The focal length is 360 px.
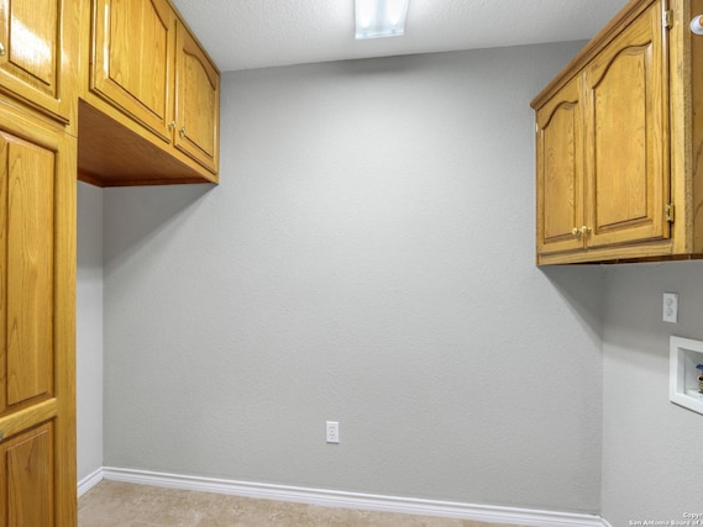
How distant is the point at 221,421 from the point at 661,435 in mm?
2107

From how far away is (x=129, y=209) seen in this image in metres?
2.14

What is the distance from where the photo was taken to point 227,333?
6.80 ft

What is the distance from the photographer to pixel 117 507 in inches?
74.9

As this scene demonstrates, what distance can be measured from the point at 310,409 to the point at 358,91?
5.86ft

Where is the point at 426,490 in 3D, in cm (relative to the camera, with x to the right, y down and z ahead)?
(40, 122, 195)

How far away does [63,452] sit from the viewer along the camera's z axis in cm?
105

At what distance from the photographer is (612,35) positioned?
1299 millimetres

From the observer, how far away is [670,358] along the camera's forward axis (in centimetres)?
146

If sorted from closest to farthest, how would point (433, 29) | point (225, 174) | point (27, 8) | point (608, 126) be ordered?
point (27, 8)
point (608, 126)
point (433, 29)
point (225, 174)

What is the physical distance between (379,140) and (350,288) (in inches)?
32.8

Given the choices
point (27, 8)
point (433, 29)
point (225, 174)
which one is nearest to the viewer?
point (27, 8)

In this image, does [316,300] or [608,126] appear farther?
[316,300]

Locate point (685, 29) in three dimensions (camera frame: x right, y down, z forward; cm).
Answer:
(93, -66, 104)

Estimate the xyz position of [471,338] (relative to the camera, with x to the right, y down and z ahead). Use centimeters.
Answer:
(64, 40, 194)

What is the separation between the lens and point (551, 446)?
1906mm

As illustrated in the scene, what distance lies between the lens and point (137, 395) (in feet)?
6.99

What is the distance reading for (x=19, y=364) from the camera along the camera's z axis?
92cm

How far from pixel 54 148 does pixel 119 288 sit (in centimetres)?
134

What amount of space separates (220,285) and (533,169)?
1.83m

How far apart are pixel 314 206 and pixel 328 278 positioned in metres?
0.41

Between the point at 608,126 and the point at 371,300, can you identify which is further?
the point at 371,300
